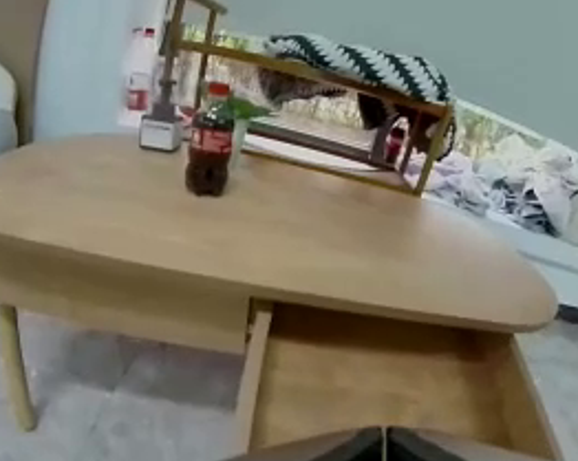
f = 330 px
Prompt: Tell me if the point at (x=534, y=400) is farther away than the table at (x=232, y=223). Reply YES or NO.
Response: NO

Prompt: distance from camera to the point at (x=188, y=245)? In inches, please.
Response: The estimated depth of the point at (x=188, y=245) from the camera is 14.9 in.

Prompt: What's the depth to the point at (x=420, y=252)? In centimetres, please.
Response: The point at (x=420, y=252) appears at a camera distance of 48.4 cm.

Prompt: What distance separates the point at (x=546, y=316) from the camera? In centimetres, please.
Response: The camera sees the point at (x=546, y=316) at a depth of 36.3 cm.

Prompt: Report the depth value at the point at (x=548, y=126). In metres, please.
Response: From where the picture was taken, the point at (x=548, y=126) is about 1.076 m away.

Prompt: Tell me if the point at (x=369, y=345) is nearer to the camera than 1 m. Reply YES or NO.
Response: YES

